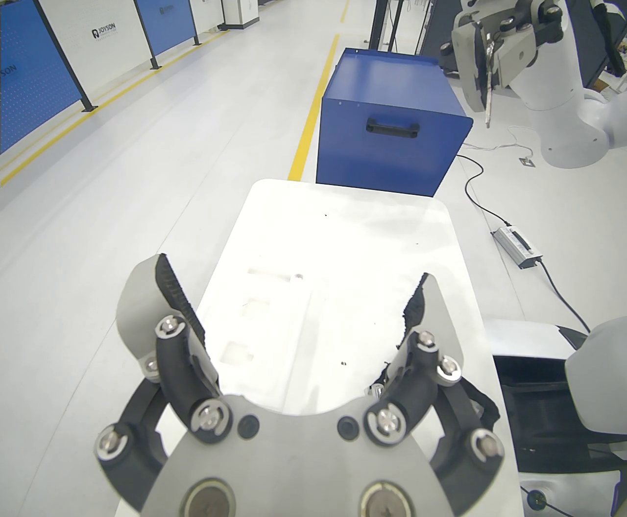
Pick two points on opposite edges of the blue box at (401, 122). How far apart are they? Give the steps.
True span ~ 40.5 cm
Edges: (320, 113), (468, 131)
Span in pixels = sqrt((468 - 320)**2 + (131 - 113)**2) = 149 px
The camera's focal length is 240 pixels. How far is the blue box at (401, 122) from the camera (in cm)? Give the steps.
Distance = focal length * true span / span in pixels = 240 * 40.5 / 149 = 65.2 cm
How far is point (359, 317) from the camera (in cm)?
48.5
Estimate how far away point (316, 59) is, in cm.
342.0
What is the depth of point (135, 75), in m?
3.142
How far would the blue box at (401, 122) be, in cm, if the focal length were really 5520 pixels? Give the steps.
Distance = focal length * true span / span in pixels = 5520 * 40.5 / 149 = 1500.4 cm
